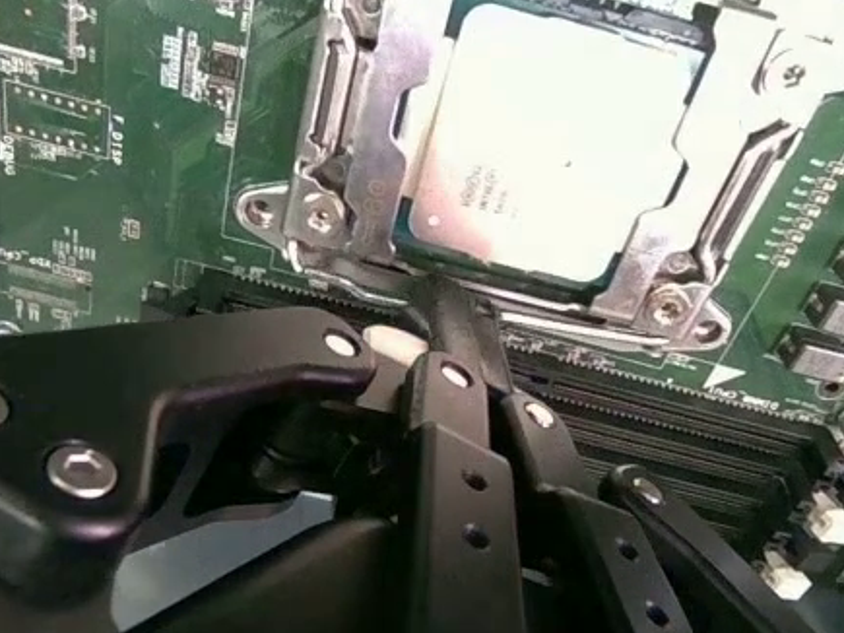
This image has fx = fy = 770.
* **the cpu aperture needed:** 44 mm
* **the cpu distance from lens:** 132 mm
